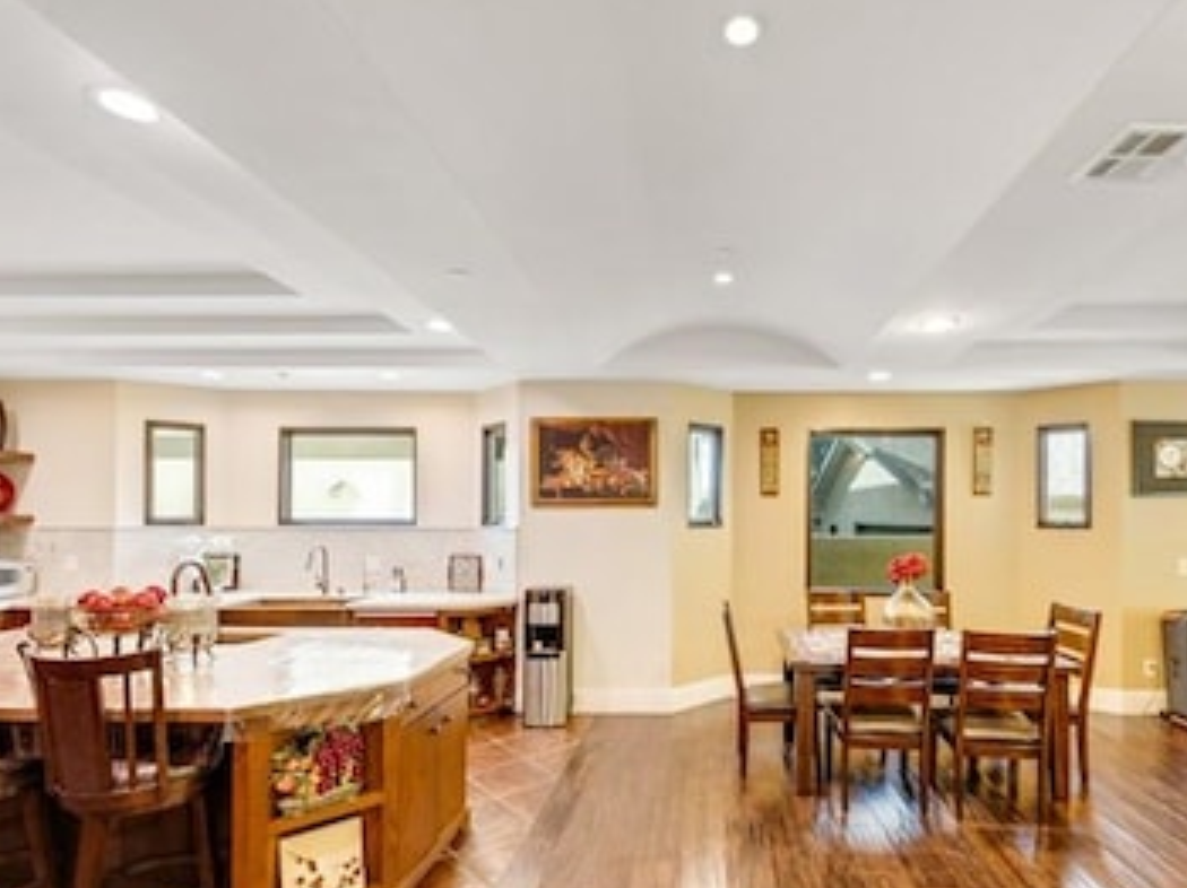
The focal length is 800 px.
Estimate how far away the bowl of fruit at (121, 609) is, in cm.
288.3
